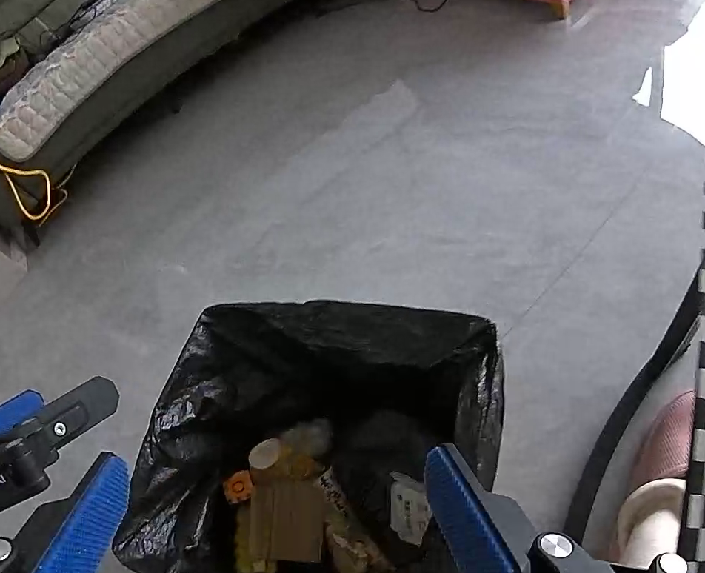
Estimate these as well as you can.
(1) the depth at point <456, 112>? Measure in cm.
Solution: about 95.2 centimeters
(2) the depth at point <12, 473>? Measure in cm.
Solution: about 11.9 centimeters
(3) the depth at point <105, 166>? Measure in cm.
Solution: about 137.7 centimeters
(4) the depth at point <472, 382>? Measure in cm.
Solution: about 38.4 centimeters
